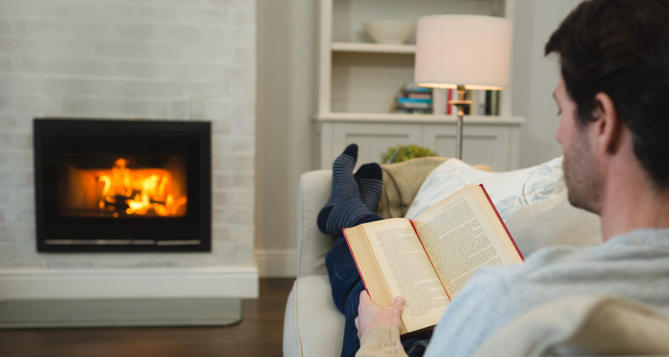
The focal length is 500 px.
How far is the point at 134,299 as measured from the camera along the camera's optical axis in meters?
2.53

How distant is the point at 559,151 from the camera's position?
317 cm

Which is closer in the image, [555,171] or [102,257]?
[555,171]

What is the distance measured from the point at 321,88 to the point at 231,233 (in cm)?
91

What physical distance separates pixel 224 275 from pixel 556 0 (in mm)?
2577

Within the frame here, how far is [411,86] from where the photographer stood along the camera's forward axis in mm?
2844

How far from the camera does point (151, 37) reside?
246 centimetres

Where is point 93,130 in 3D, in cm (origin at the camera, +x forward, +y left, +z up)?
(247, 119, 23)

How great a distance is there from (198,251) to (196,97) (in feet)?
2.59

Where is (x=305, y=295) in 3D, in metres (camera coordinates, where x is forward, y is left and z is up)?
(1.35, 0.08, -0.32)

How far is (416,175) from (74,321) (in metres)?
1.67

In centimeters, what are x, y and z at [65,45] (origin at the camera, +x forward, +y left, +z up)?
(241, 130, 64)

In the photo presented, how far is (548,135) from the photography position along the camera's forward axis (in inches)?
126

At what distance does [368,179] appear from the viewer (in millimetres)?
1572

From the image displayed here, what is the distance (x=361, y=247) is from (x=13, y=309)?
2164 millimetres

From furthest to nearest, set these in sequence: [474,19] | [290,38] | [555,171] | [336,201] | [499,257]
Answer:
1. [290,38]
2. [474,19]
3. [336,201]
4. [555,171]
5. [499,257]

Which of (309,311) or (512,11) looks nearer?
(309,311)

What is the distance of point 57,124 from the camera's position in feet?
7.98

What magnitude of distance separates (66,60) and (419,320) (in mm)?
2267

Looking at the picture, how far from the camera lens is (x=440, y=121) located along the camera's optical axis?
2703 mm

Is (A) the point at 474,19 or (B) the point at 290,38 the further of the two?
(B) the point at 290,38

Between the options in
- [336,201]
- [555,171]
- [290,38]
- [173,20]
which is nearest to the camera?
[555,171]

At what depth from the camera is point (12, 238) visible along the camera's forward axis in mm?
2482
